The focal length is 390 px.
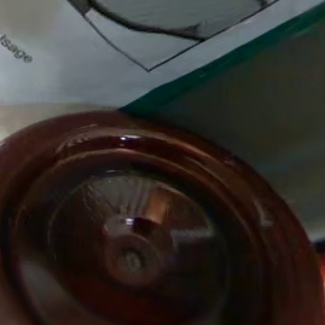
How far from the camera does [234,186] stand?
78 mm

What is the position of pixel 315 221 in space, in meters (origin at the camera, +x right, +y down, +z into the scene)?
(0.036, 0.014, 0.101)

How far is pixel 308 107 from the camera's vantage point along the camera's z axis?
81mm

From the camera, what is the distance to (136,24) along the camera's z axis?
0.218ft

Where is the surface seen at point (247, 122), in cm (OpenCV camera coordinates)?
(1.7, -0.8, 8.5)

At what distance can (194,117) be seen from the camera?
84mm

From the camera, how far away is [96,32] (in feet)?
0.220

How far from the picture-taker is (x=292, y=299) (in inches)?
2.70

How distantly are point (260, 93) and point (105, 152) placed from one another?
1.25 inches

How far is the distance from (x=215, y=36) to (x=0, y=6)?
37mm

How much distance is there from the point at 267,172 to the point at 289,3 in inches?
1.50

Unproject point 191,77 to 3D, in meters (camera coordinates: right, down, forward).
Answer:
(0.005, -0.016, 0.077)

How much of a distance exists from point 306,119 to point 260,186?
1.6cm

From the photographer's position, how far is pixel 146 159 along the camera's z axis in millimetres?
78

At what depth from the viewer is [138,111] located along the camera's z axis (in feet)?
0.266

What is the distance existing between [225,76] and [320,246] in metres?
0.054

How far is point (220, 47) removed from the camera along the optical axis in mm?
72
